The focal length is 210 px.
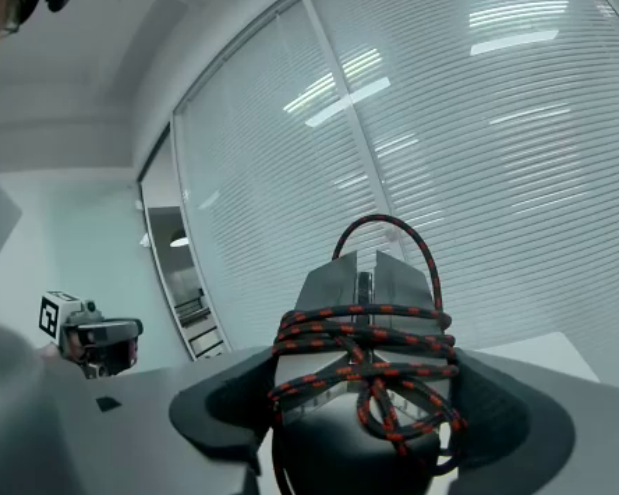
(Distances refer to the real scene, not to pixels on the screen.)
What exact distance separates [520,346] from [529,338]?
61mm

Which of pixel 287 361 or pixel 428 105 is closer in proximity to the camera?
pixel 287 361

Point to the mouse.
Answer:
(358, 458)

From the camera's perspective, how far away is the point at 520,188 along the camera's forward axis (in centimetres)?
39.8

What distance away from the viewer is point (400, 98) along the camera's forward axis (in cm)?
54.4

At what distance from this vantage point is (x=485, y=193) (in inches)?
18.07

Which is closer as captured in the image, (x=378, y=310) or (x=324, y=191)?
(x=378, y=310)

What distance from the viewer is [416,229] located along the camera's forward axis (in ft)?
1.931

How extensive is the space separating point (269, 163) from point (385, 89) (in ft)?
1.783

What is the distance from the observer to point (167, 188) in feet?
7.333

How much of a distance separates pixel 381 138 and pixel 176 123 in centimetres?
149.9

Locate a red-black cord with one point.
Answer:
[367, 339]

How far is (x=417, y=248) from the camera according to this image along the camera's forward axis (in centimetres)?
58.8

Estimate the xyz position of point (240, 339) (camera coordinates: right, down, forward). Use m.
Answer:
(-0.431, 0.550, 1.239)

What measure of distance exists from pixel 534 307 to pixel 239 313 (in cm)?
134.5

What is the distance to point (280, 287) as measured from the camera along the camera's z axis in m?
0.958

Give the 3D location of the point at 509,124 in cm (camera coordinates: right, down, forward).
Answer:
(56.0, -36.6, 37.9)

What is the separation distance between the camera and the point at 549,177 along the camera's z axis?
0.339 metres
